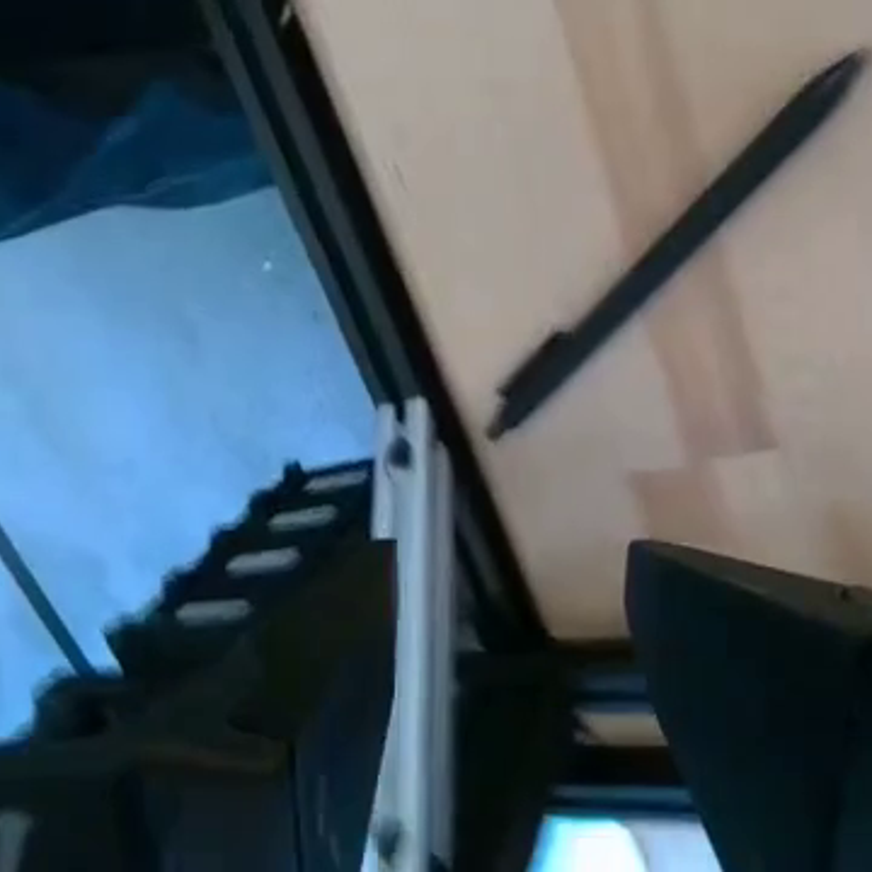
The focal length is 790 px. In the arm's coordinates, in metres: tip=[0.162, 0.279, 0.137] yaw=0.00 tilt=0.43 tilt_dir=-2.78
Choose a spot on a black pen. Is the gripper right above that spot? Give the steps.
Black pen: at (560, 354)
Where the gripper would land: (685, 272)
Gap right in the picture ≈ -0.034 m
Gap up in the picture ≈ -0.031 m
Picture right, in the arm's axes = (cos(yaw), sin(yaw)) = (cos(0.00), sin(0.00)) = (1.000, 0.000)
Picture up, in the arm's axes = (-sin(yaw), cos(yaw)) = (0.000, 1.000)
Move = gap right × picture right + gap up × picture up = -0.034 × (1.000, 0.000) + (-0.031) × (0.000, 1.000) = (-0.034, -0.031) m
Goal = tip + move = (0.162, 0.279) + (-0.034, -0.031) = (0.128, 0.248) m
Distance to move = √((-0.034)² + (-0.031)²) = 0.046 m
Lined up (within 0.02 m)? 0.046 ≥ 0.02, so no
